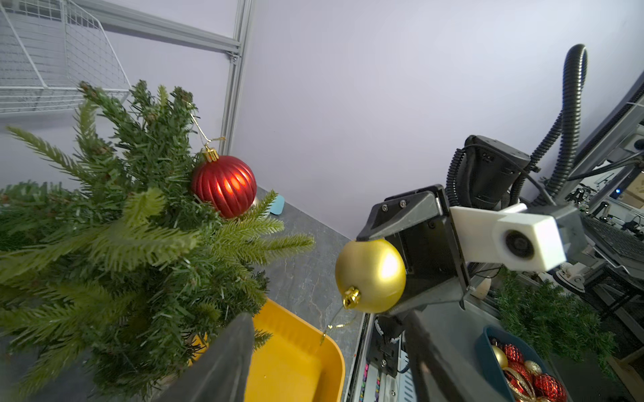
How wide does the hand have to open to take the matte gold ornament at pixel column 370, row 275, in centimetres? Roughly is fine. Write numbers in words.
five centimetres
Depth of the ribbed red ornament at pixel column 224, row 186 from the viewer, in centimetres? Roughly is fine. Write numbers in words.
nineteen centimetres
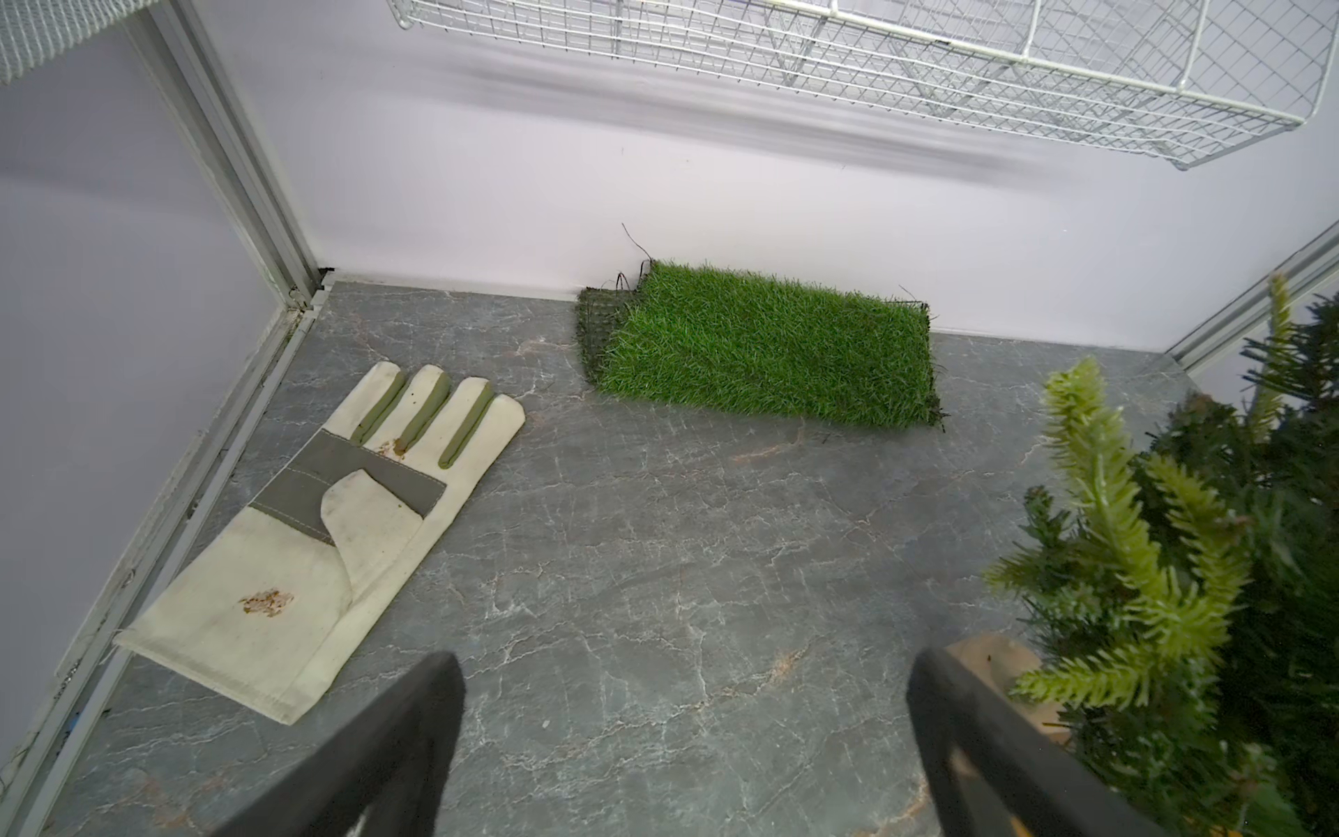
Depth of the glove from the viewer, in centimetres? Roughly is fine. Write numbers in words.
thirty-four centimetres
